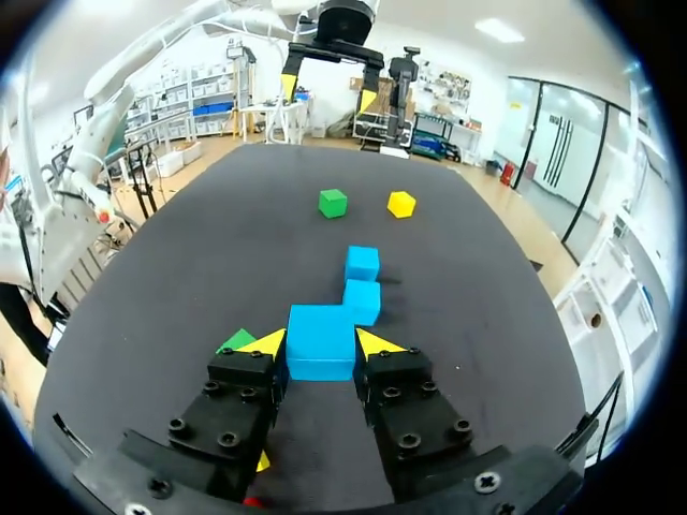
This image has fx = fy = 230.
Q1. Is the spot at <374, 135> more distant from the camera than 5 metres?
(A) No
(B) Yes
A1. A

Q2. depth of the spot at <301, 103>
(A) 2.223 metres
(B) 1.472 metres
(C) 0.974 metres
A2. A

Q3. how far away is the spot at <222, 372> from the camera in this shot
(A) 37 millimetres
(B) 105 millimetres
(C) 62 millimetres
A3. C

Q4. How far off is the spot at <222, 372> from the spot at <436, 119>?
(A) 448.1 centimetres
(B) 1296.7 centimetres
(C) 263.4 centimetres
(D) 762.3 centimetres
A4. A

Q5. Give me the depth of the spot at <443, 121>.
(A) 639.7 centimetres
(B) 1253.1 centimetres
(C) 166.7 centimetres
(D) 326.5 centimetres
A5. D

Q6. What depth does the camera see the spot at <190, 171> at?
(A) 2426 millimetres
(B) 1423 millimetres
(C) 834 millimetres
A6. A

